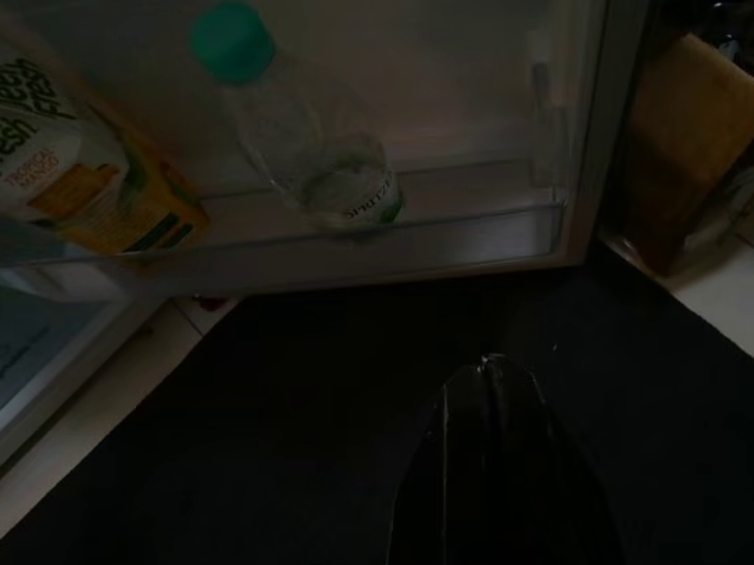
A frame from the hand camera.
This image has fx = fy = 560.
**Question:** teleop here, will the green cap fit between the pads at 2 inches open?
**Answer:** Yes.

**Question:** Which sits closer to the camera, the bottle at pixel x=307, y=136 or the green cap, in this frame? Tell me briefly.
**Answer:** The green cap sits closer.

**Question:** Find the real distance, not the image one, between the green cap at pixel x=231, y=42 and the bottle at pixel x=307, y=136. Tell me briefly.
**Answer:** Somewhere around 2.4 inches.

